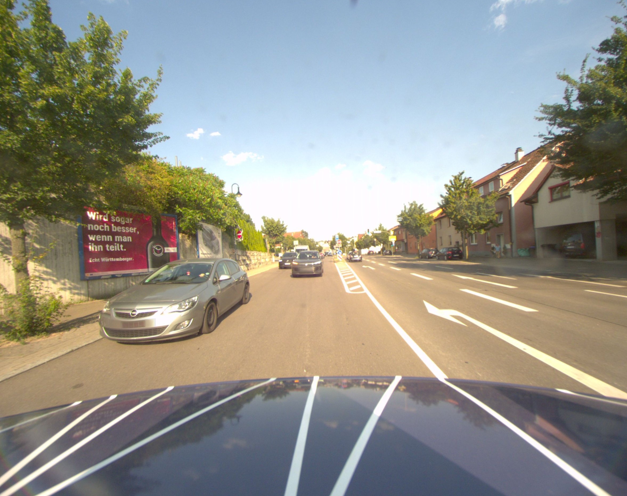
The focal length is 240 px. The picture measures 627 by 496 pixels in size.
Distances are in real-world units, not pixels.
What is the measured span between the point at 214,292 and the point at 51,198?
3.81m

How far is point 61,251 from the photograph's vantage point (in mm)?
8233

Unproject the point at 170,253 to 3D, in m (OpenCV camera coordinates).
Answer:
(-6.80, 0.29, 11.62)

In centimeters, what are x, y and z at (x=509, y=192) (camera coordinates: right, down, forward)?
(1787, -499, 2193)

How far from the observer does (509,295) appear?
26.6 feet

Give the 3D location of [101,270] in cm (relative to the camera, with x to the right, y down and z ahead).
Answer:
(-791, 84, 914)

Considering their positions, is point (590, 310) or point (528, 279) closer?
point (590, 310)

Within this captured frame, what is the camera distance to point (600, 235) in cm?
1406

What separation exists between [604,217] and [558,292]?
1073 cm

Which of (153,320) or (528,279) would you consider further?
(528,279)

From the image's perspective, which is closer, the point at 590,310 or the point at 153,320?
the point at 153,320

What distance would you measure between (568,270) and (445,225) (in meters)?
23.5

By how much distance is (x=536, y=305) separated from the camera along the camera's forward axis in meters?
6.63

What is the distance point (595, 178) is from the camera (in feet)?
31.9

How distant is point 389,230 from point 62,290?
7676cm

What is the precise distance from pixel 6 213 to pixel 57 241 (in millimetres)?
4685

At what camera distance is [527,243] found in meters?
21.4

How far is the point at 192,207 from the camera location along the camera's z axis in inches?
478

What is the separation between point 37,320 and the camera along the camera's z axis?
4696 millimetres

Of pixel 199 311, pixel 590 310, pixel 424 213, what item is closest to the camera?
pixel 199 311

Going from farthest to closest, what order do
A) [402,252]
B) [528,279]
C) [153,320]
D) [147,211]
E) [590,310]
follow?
1. [402,252]
2. [528,279]
3. [147,211]
4. [590,310]
5. [153,320]

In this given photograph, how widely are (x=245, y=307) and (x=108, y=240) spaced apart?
21.5 feet

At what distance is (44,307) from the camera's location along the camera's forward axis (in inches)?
182
